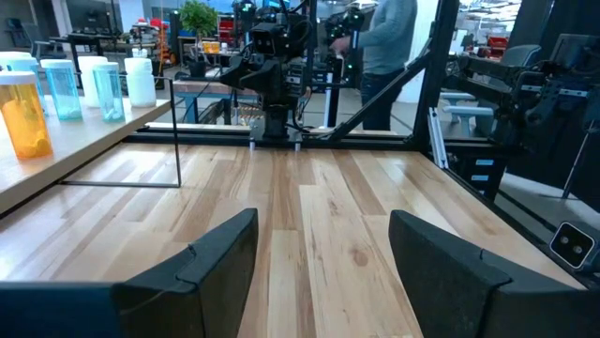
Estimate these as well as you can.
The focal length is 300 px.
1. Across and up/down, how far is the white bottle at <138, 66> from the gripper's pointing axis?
left 23 centimeters / up 5 centimeters
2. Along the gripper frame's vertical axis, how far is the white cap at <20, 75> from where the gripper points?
up 5 centimeters
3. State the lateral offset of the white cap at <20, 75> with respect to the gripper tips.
left 21 centimeters
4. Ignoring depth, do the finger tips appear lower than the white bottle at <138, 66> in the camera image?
yes
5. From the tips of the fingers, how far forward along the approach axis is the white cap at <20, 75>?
12 centimeters
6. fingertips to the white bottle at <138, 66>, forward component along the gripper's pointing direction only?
33 centimeters
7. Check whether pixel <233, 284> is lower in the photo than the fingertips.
yes
